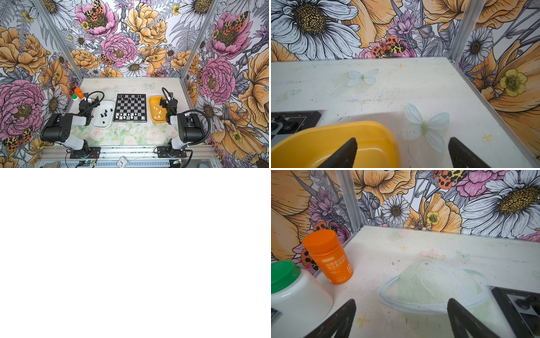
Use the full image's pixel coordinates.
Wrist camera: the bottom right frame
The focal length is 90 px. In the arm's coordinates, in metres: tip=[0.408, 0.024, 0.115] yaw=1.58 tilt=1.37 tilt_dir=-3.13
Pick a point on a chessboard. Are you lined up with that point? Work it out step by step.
Chessboard: at (504, 305)
Where the gripper would land if lowered vertically: (400, 335)
Offset right in the picture ~ 0.205 m
Offset up in the picture ~ 0.041 m
Picture right, in the arm's axes = (cos(yaw), sin(yaw)) = (cos(1.58), sin(1.58)) = (-0.009, 1.000)
Picture up, in the arm's axes = (-sin(yaw), cos(yaw)) = (-1.000, -0.009)
Move = offset right * picture right + offset up * picture up = 0.205 * (-0.009, 1.000) + 0.041 * (-1.000, -0.009) = (-0.043, 0.205) m
New position = tip + move = (0.408, 0.024) + (-0.043, 0.205) = (0.365, 0.229) m
Length of the move = sqrt((-0.043)**2 + 0.205**2) = 0.209 m
Lined up (within 0.02 m)? 0.209 >= 0.02, so no
